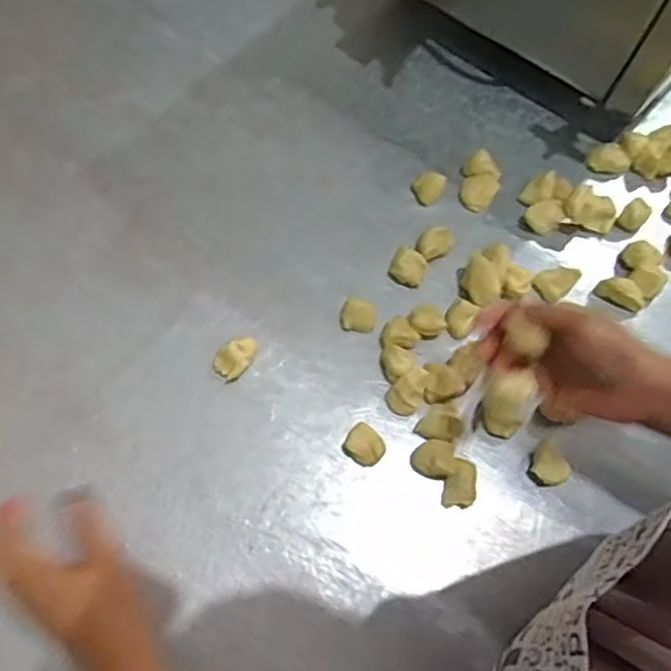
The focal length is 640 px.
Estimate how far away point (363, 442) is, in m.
0.534
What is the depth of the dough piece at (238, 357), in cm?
57.6
